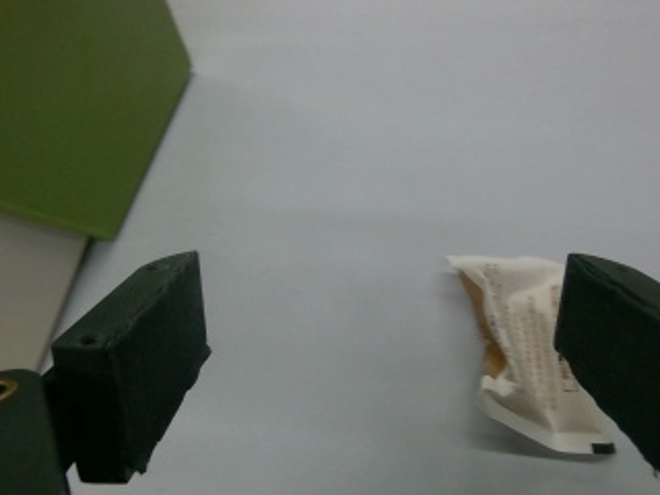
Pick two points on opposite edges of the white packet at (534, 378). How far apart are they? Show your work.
True span: about 6.0 cm
Opposite edges: (504, 258), (552, 448)
Apparent span = sqrt((552 - 504)^2 + (448 - 258)^2) = 196 px
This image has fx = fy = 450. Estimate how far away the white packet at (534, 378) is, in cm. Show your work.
Distance = focal length * true span / apparent span = 450 * 6.0 / 196 = 13.8 cm
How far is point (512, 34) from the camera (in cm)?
24.9
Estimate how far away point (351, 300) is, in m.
0.165
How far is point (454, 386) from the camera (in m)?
0.144
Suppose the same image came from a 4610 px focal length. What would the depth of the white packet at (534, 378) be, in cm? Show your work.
Distance = focal length * true span / apparent span = 4610 * 6.0 / 196 = 141.1 cm
